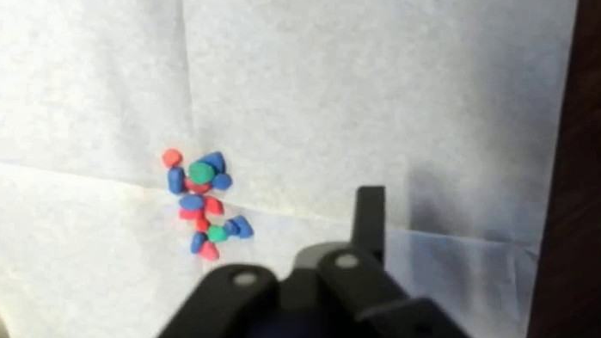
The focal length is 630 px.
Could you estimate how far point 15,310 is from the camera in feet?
0.960

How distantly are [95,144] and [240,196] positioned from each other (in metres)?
0.059

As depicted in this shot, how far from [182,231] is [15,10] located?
0.315ft

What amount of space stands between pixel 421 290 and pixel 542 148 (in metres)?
0.066

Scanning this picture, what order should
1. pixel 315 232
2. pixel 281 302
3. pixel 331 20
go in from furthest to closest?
pixel 315 232
pixel 331 20
pixel 281 302

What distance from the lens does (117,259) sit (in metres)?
0.260

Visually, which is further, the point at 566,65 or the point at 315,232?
the point at 315,232

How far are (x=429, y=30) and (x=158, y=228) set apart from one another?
12.8 centimetres

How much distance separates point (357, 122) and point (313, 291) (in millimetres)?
88

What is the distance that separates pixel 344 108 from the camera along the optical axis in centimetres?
20.0

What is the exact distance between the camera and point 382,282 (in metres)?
0.116

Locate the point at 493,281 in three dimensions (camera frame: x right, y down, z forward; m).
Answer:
(0.064, 0.037, 0.203)

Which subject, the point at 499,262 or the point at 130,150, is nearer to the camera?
the point at 499,262

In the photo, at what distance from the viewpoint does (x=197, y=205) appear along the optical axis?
22.9 centimetres

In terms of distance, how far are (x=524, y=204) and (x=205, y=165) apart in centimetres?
10.7

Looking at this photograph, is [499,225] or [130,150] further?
[130,150]

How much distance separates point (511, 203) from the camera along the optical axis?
19.1 centimetres

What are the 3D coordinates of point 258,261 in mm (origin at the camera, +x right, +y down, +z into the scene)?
(-15, 34, 235)

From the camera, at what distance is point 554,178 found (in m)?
0.184

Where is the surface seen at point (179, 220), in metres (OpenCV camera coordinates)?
(-0.044, 0.019, 0.241)

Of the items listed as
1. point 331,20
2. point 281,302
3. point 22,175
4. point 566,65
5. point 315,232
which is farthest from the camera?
point 22,175

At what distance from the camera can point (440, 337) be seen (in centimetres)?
9.2

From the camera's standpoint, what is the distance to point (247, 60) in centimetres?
20.7
